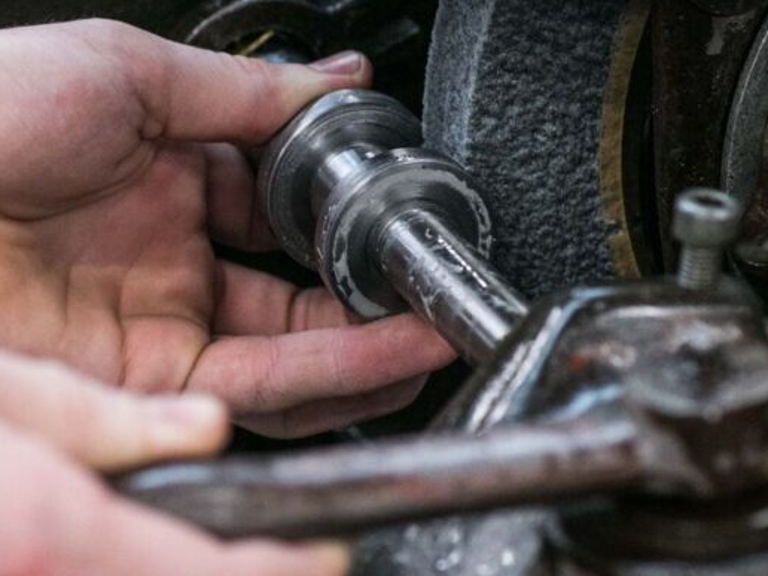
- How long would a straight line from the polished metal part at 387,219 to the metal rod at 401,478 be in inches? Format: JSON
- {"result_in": 9.4}
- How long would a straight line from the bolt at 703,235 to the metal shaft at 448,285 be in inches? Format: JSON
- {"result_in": 5.0}
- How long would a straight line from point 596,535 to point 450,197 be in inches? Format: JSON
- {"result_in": 8.6}
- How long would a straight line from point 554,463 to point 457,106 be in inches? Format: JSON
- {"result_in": 10.1}
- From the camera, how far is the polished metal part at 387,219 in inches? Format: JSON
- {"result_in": 32.5}
